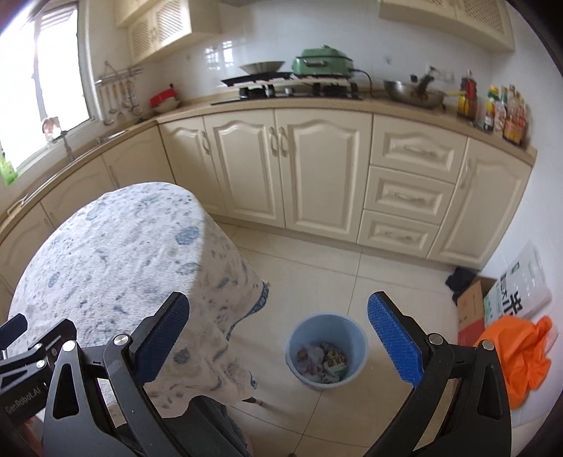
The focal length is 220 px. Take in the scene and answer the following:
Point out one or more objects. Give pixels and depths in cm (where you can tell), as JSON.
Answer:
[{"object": "blue bin", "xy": [325, 331], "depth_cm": 68.0}, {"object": "trash", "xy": [321, 359], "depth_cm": 67.7}, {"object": "orange bag", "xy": [517, 351]}, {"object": "tiled floor", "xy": [309, 273], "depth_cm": 106.8}]

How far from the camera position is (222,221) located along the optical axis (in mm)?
1446

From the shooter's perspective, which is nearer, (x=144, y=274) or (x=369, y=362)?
(x=144, y=274)

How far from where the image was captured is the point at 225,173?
3.721ft

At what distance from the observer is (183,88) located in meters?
1.431

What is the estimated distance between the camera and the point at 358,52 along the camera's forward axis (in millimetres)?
859

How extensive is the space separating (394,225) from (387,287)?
307 mm

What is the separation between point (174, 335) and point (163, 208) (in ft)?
1.035

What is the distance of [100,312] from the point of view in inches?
7.32

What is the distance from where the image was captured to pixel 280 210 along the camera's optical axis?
45.37 inches

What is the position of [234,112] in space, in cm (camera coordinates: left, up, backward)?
(19.0, 53.5, -86.8)

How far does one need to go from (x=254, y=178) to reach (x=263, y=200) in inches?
5.11

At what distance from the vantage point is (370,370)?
2.157ft

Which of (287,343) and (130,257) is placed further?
(287,343)

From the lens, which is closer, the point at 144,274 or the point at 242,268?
the point at 144,274

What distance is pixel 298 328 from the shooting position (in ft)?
1.971

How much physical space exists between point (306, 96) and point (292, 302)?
901mm

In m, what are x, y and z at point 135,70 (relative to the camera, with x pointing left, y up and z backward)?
(1.160, 1.321, -1.137)
